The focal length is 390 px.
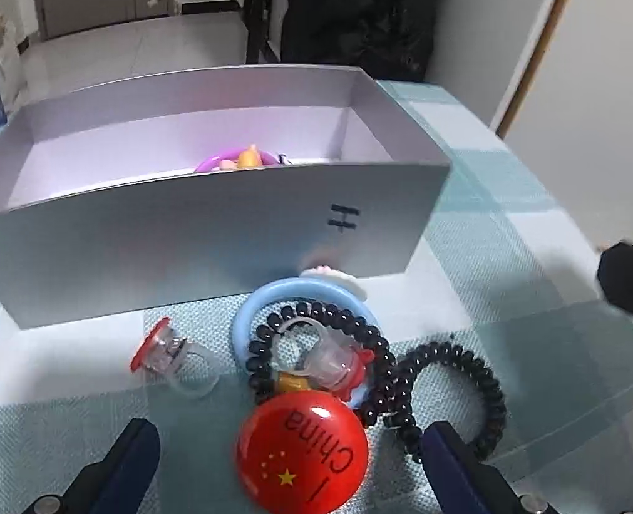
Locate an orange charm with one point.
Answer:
(253,158)

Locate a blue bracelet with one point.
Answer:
(252, 308)

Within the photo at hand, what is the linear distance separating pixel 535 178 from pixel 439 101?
12.0 centimetres

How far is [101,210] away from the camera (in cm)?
10.6

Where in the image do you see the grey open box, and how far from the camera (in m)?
[190, 239], 0.127 m

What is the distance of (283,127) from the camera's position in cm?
21.0

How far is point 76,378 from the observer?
0.396ft

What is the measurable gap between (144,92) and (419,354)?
0.177 metres

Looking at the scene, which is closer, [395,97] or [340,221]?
[340,221]

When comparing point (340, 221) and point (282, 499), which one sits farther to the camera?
point (340, 221)

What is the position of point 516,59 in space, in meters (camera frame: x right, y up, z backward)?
(0.224, 0.232, -0.352)

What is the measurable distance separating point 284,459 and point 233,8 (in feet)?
8.370

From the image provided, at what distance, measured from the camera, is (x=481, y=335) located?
164 millimetres

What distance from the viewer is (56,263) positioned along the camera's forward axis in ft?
0.370

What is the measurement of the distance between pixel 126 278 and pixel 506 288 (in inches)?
7.11

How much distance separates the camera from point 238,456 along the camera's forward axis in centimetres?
10.5

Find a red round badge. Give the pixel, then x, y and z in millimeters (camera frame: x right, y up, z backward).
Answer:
[302, 458], at (-4, -60, -104)

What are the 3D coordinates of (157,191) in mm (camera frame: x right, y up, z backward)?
(-47, 21, -109)

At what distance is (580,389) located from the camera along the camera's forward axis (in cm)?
15.3

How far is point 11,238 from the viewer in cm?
9.8
